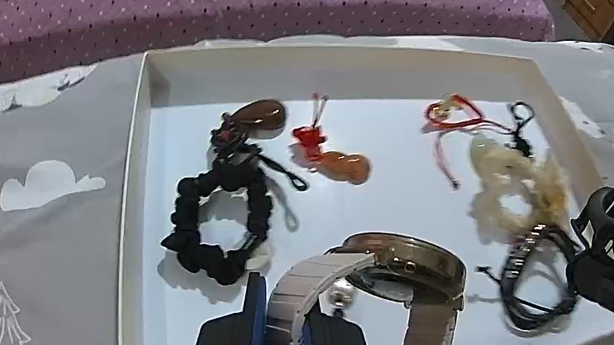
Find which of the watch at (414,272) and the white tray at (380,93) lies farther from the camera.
The white tray.
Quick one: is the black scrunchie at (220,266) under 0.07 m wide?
Yep.
